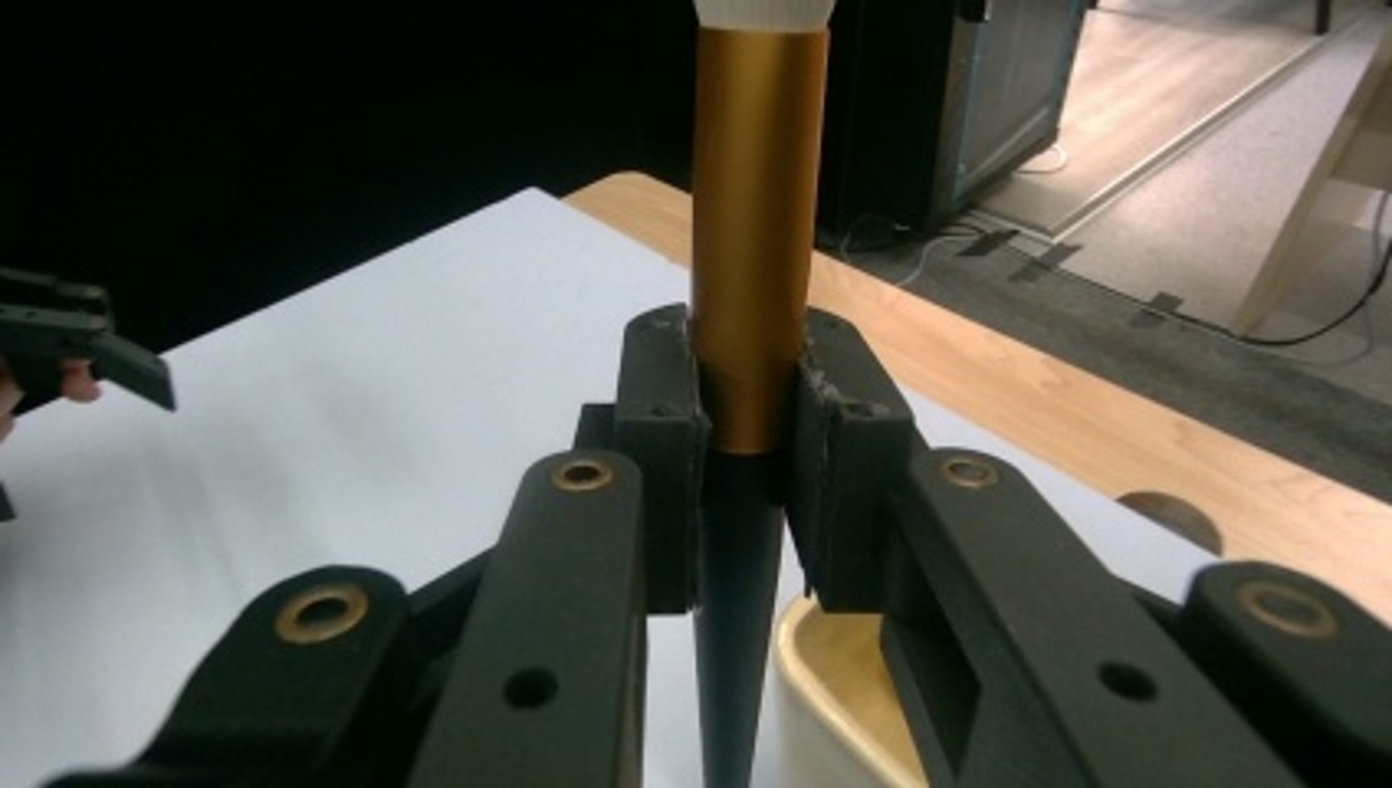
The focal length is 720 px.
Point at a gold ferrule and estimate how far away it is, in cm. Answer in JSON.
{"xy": [760, 70], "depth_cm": 7.9}
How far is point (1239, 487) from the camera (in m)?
0.362
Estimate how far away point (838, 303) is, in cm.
51.1
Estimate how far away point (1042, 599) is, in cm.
5.7
